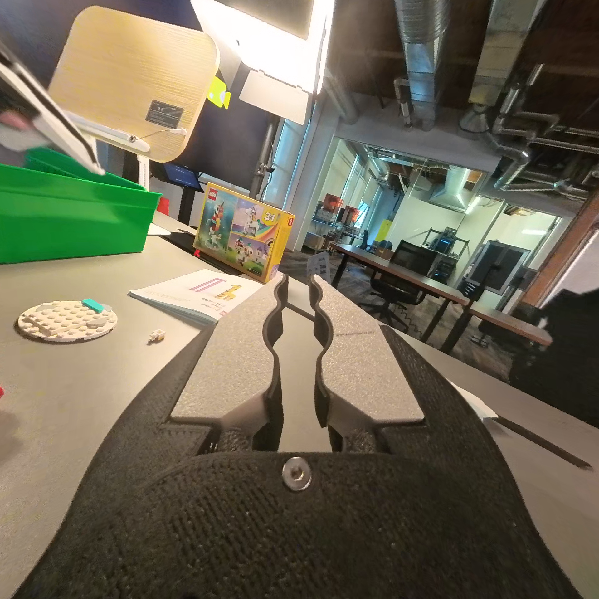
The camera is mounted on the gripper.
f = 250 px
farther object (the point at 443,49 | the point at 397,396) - The point at 443,49.
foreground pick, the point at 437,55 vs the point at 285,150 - The point at 437,55.
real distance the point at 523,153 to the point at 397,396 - 5.2 m.
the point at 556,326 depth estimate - 1.5 m.
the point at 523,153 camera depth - 3.6 m.
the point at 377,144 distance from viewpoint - 4.6 m.
